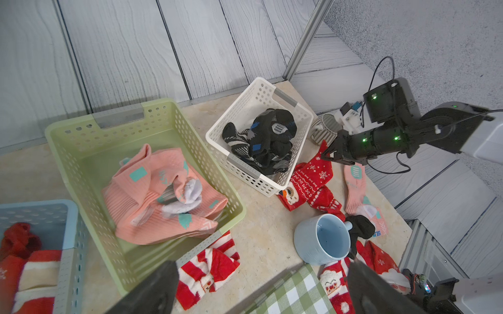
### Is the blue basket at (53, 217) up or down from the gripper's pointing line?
down

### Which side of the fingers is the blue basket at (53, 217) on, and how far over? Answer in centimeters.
left by 30.8

